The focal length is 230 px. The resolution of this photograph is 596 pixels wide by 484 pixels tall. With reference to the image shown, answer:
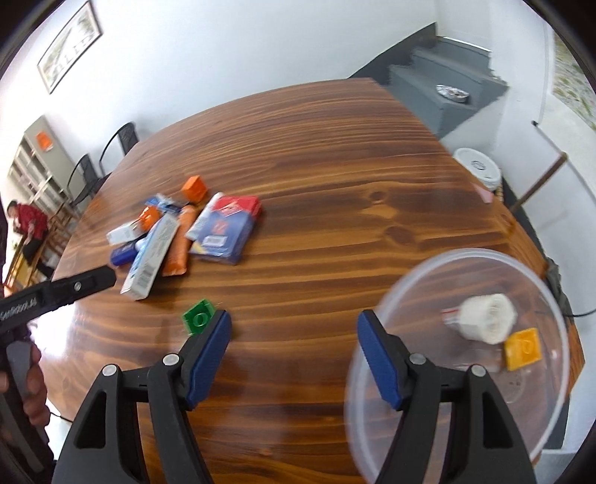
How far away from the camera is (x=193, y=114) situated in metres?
1.644

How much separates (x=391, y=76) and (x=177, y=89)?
5.890 feet

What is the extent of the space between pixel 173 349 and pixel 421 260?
266 millimetres

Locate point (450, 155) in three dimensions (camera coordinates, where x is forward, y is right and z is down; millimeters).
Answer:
(276, 249, -157)

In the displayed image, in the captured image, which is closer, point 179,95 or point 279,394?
point 279,394

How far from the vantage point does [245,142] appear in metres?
0.408

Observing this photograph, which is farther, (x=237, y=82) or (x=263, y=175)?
(x=237, y=82)

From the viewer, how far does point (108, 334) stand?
0.227 metres

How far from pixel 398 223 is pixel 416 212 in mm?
30

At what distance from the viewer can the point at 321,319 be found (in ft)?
0.627

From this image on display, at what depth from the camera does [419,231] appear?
0.712 feet

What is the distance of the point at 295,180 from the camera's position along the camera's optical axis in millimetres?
303

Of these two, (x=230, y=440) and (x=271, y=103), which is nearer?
(x=230, y=440)

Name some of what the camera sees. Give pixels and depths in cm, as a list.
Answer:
- green block (199, 317): 19.5 cm
- bowl (428, 268): 15.9 cm

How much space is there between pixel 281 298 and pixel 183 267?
4.99 inches

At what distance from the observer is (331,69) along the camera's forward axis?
4.423 feet

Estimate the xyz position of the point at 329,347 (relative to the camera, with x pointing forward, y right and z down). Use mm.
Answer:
(176, 29, 76)

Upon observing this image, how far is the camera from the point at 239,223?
0.250m
